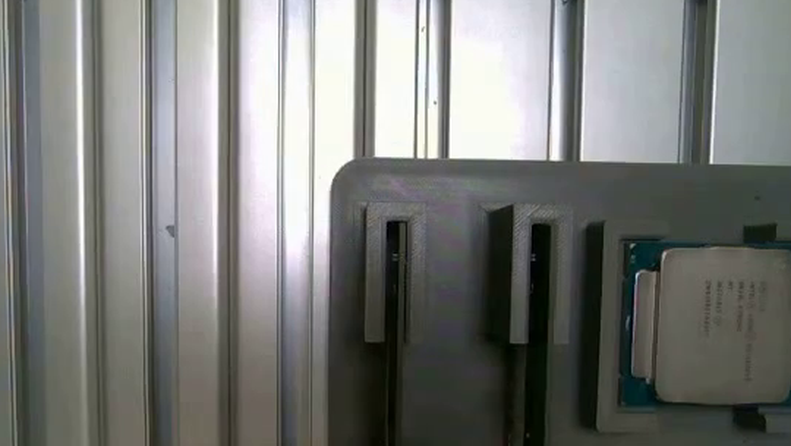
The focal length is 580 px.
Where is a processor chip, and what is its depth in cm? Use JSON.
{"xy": [717, 324], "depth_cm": 15.2}
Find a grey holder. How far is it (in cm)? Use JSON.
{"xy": [462, 385], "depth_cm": 16.5}
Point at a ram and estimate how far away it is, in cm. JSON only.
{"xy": [393, 370], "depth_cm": 14.8}
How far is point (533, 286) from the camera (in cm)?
14.5
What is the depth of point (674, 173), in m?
0.163
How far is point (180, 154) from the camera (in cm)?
17.0
